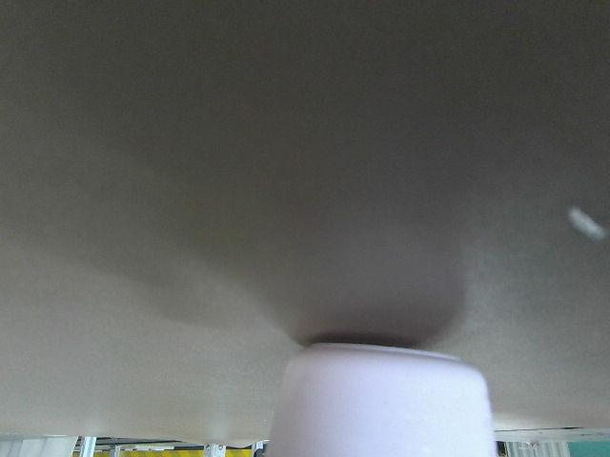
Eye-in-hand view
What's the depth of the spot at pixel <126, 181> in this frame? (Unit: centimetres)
Around 5.7 centimetres

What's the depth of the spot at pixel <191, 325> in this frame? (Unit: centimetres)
Around 11.9 centimetres

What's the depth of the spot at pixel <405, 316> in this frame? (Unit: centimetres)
Around 11.2 centimetres

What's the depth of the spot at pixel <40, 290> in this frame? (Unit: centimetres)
Around 9.4 centimetres

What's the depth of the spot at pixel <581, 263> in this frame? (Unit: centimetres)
Around 8.1 centimetres

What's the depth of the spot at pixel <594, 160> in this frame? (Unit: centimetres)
Around 5.3 centimetres

